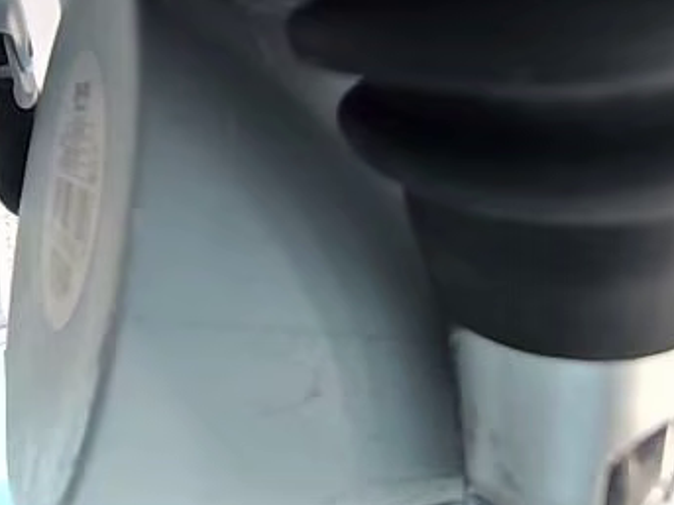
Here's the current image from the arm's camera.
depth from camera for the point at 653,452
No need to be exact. 8 centimetres
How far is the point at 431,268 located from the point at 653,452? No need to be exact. 3 centimetres
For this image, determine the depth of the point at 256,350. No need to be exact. 7 centimetres
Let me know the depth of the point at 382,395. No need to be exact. 8 centimetres
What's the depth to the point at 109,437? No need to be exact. 7 centimetres
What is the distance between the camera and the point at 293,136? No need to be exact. 7 centimetres
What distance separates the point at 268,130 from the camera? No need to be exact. 7 centimetres
